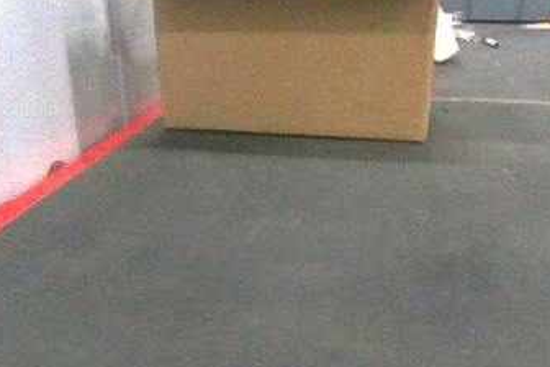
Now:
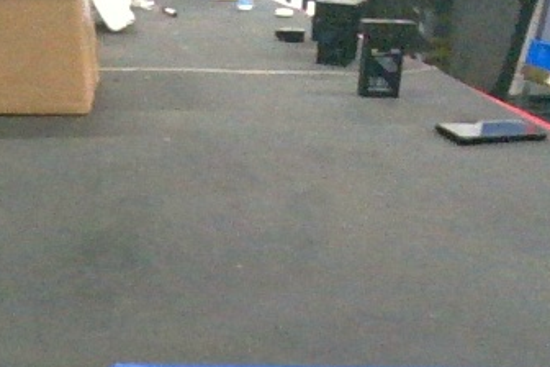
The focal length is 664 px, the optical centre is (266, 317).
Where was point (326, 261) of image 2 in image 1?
out of view
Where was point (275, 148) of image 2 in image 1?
out of view
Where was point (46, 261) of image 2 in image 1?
[402, 275]
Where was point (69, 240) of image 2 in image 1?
[421, 258]
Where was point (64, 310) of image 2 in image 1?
[425, 323]
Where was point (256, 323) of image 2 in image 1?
out of view
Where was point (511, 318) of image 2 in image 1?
out of view
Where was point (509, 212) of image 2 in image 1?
out of view
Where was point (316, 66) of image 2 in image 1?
out of view
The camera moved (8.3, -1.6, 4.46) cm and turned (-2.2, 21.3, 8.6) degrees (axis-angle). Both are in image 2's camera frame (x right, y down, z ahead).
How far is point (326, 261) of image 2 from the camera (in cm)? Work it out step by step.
In image 1: out of view, so can't triangulate
Depth by eye ≈ 64.5 cm
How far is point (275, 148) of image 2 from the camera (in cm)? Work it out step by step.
In image 1: out of view, so can't triangulate
Depth by eye ≈ 94.9 cm
